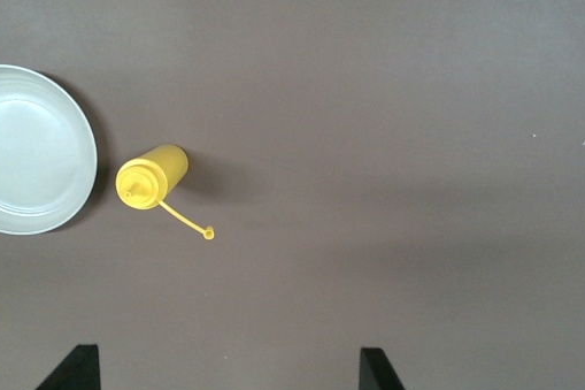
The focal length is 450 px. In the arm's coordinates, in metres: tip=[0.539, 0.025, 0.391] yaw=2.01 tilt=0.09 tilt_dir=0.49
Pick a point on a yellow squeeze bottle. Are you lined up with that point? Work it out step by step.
Yellow squeeze bottle: pixel (148, 176)
Spot straight below the gripper: (249, 179)
Error right in the image ≈ -0.087 m
Error up in the image ≈ 0.030 m
Image right, in the arm's axes = (cos(yaw), sin(yaw)) = (cos(2.01), sin(2.01)) = (-0.425, 0.905)
Image up, in the arm's axes = (-sin(yaw), cos(yaw)) = (-0.905, -0.425)
Move = error right · image right + error up · image up = -0.087 · (-0.425, 0.905) + 0.030 · (-0.905, -0.425) = (0.010, -0.091) m
New position = tip + move = (0.539, 0.025) + (0.010, -0.091) = (0.549, -0.066) m
Length of the move = √(0.010² + (-0.091)²) = 0.092 m
Lined up (within 0.02 m)? 0.092 ≥ 0.02, so no
